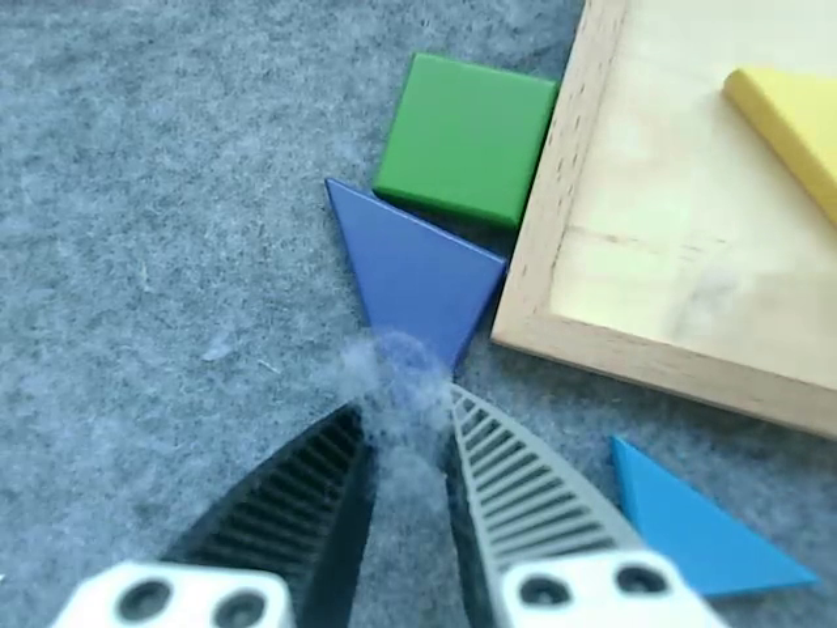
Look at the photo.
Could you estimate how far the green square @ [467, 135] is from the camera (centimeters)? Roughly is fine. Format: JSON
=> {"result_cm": 13}
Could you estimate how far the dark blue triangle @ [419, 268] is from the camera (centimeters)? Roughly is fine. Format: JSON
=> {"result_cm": 13}
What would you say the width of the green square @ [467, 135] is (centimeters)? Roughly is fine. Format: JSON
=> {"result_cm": 3}
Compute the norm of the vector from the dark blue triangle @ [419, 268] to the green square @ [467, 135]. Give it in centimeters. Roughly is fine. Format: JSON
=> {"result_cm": 3}
